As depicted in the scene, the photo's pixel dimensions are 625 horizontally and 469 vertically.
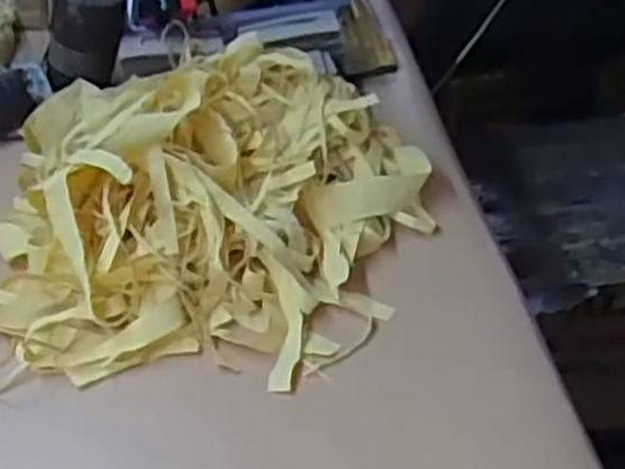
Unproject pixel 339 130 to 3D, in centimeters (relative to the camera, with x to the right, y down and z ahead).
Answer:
(1.6, -6.2, 52.4)

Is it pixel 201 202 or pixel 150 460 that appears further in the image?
pixel 201 202

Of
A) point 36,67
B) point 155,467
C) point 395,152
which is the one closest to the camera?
point 155,467

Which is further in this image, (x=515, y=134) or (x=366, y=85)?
(x=515, y=134)

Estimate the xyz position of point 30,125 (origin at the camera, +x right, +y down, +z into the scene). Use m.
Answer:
(-0.197, -0.076, 0.594)

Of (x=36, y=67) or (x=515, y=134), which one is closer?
(x=36, y=67)

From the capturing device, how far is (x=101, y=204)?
1.569 ft

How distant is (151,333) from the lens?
44.5cm

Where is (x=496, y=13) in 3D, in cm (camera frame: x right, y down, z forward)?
(20.7, -25.0, 101.0)

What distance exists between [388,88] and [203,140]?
0.203 meters

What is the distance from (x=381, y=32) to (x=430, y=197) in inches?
9.66

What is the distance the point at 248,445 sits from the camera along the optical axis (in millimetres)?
407

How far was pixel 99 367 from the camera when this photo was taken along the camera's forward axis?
442 millimetres

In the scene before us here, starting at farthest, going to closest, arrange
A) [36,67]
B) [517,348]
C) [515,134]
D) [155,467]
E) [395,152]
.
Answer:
[515,134] > [36,67] > [395,152] > [517,348] > [155,467]

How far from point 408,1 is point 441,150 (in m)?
0.559

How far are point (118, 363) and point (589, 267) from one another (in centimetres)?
40.5

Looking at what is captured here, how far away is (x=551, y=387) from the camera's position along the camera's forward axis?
0.414m

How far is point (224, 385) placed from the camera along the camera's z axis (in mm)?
434

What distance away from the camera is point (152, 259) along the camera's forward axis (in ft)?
1.532

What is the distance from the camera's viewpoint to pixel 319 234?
0.507 metres

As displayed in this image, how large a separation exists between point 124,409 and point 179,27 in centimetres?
29.8

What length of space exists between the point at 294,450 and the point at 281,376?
40 mm

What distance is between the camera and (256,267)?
0.476m
